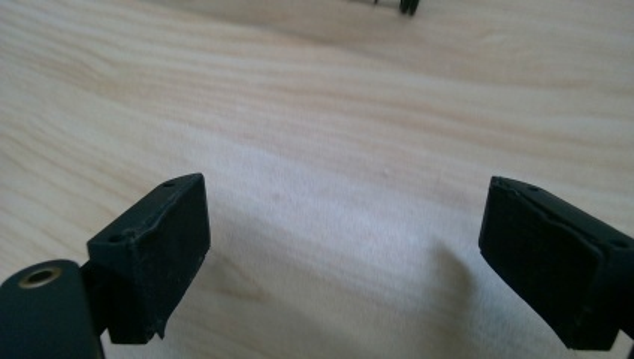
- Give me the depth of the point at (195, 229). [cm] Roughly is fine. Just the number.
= 8
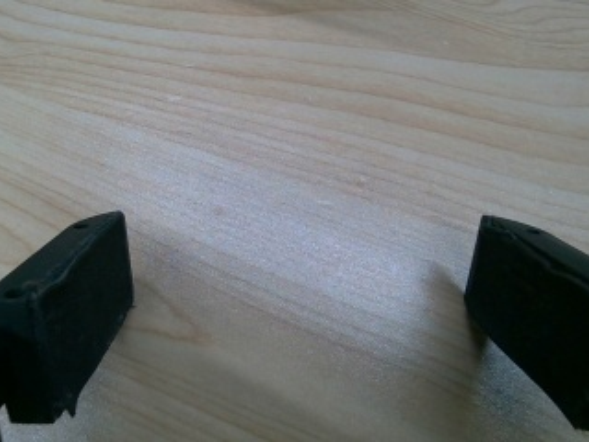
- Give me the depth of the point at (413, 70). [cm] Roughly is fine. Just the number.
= 14
